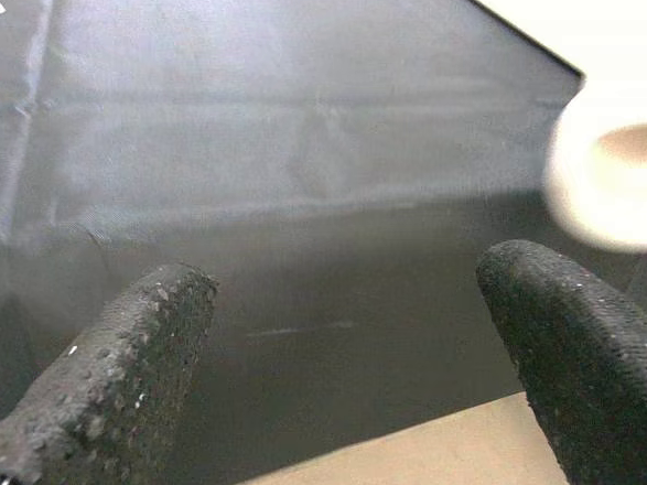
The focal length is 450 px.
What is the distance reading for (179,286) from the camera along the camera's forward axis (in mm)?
83

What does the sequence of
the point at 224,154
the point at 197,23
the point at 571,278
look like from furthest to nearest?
the point at 197,23, the point at 224,154, the point at 571,278

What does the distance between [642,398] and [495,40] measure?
0.331 metres

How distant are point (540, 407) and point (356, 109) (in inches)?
7.57

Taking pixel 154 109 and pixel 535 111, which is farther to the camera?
pixel 535 111

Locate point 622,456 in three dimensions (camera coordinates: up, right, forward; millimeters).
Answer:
(-29, 40, 61)

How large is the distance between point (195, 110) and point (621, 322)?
0.642 feet

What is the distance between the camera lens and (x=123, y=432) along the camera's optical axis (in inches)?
2.42

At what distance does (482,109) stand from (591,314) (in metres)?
0.221

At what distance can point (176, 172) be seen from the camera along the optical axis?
190mm

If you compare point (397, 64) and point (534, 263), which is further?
point (397, 64)

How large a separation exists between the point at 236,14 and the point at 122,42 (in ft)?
0.250

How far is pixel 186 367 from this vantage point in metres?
0.085

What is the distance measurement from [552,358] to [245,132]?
173mm

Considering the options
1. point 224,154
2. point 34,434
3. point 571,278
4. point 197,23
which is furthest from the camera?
point 197,23

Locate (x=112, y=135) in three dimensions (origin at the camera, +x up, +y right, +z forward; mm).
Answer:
(48, -93, 194)

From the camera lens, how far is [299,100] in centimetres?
23.4

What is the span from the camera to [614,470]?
62 mm

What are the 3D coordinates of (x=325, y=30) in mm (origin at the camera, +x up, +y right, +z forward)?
(139, 2, 289)

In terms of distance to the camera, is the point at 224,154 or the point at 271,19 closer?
the point at 224,154

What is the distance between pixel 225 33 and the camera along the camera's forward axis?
0.259 meters

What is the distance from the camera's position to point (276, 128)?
21.8 cm

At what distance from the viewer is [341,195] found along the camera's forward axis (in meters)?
0.202
